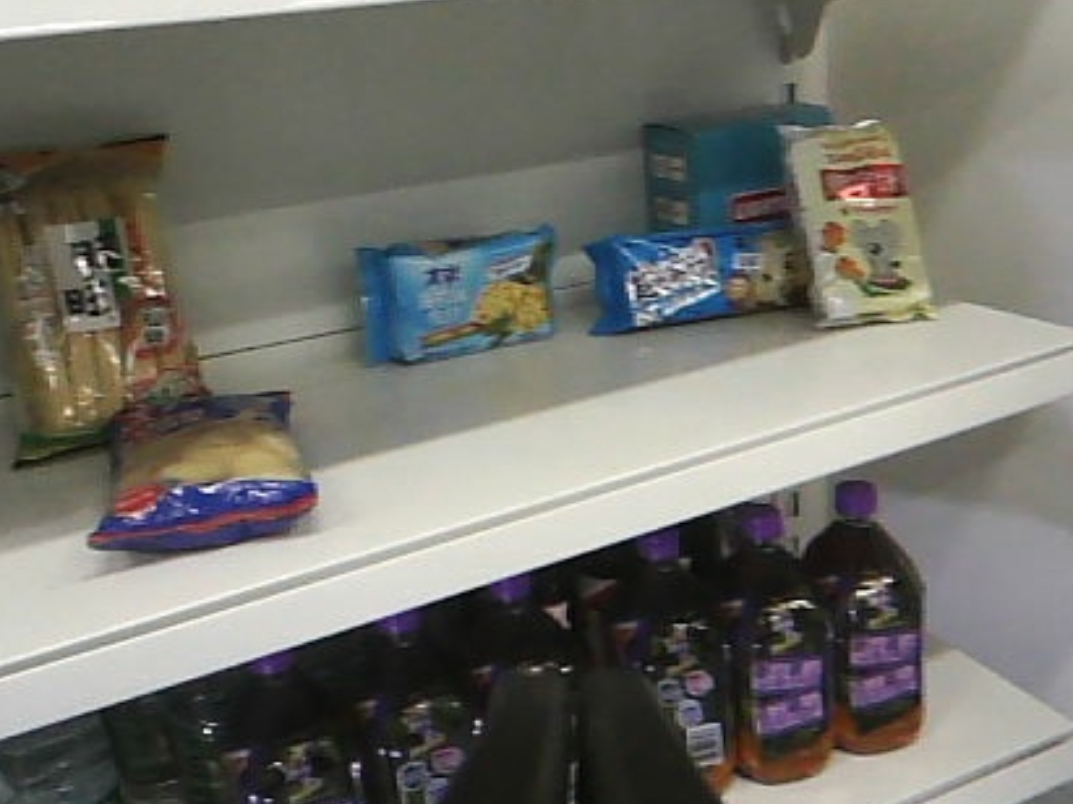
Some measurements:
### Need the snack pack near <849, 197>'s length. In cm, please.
About 15.3 cm, I think.

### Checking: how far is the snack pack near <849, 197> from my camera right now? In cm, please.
Approximately 96.3 cm.

